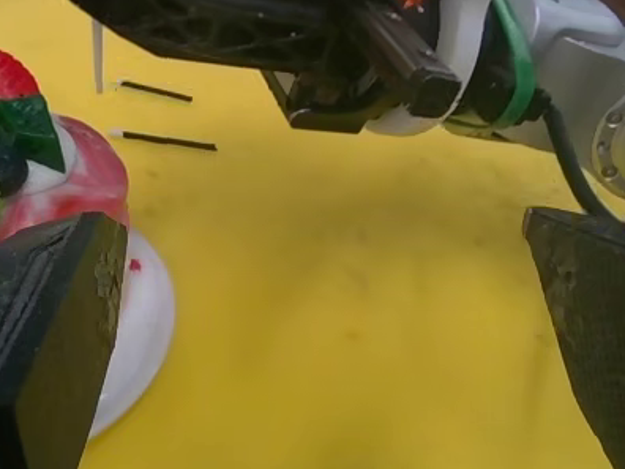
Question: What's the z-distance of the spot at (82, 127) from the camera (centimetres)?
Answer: Close to 20 centimetres.

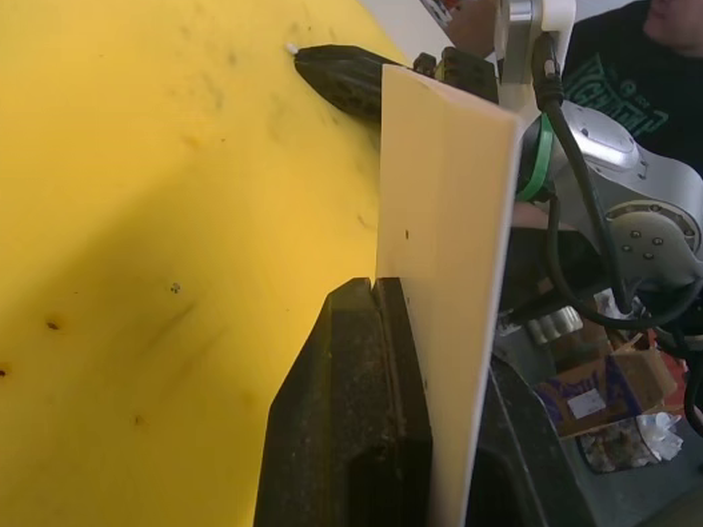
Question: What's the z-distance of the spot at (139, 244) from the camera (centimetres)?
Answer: Close to 15 centimetres.

